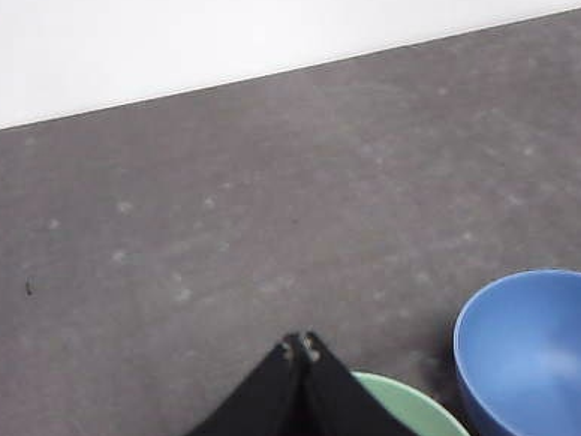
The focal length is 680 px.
Q: What's the additional depth of the spot at pixel (9, 110) compared with the spot at pixel (126, 247)?
A: Roughly 0.16 m.
Q: Which is nearer to us in this shot, the spot at pixel (418, 83) or the spot at pixel (240, 156)?
A: The closer one is the spot at pixel (240, 156).
Q: Tell me how far into the scene the spot at pixel (202, 206) sits, measured from the camera.
A: The camera is 0.65 m from the spot at pixel (202, 206).
Q: Find the distance between the spot at pixel (366, 280) and the camera.
A: Looks like 0.56 m.
